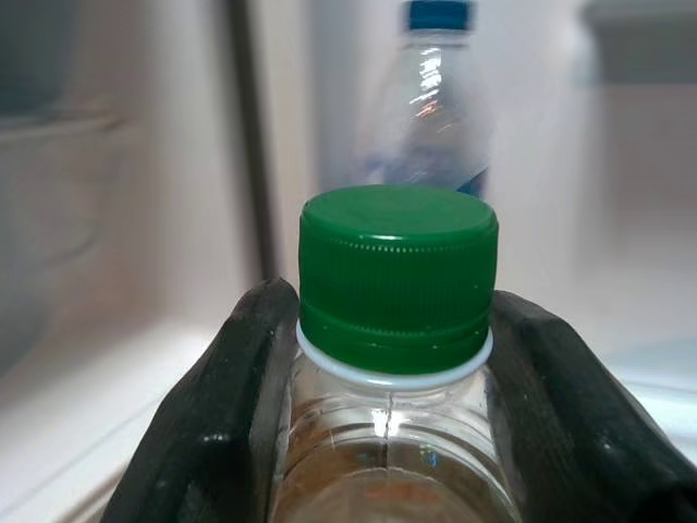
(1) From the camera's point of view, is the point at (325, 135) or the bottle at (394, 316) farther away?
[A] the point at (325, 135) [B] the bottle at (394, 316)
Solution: A
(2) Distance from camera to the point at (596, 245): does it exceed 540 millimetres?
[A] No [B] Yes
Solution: A
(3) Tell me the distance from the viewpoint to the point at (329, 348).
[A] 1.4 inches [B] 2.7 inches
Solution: B
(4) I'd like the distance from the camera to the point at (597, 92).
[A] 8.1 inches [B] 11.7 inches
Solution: A
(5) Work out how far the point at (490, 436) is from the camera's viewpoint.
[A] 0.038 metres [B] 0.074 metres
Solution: B
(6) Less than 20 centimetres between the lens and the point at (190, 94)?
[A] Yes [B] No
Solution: B
